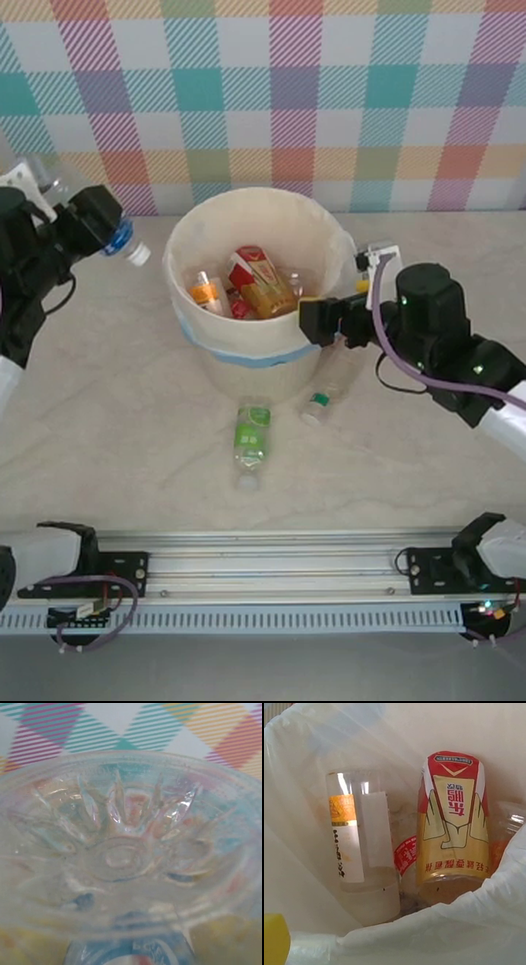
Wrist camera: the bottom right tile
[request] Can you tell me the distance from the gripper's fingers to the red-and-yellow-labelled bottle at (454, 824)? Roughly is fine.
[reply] roughly 166 mm
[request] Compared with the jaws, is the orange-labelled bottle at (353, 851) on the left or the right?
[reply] left
